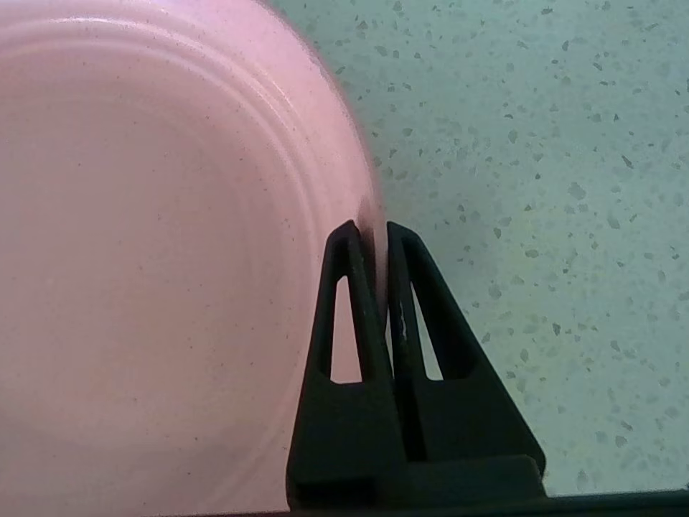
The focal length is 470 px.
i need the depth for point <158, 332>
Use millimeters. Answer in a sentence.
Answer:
In camera coordinates, point <158, 332> has a depth of 146 millimetres.
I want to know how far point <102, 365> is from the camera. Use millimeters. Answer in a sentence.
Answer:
Judging by eye, point <102, 365> is 145 millimetres from the camera.
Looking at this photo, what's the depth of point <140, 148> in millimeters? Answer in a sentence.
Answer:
The distance between the lens and point <140, 148> is 153 millimetres.
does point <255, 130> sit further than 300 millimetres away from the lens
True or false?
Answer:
false
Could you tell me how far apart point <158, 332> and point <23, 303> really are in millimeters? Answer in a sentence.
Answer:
Measured point to point, point <158, 332> and point <23, 303> are 45 millimetres apart.
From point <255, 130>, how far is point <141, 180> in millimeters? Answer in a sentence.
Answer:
The vector from point <255, 130> to point <141, 180> has a length of 41 millimetres.
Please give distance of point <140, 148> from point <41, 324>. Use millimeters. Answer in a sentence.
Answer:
The distance from point <140, 148> to point <41, 324> is 64 millimetres.
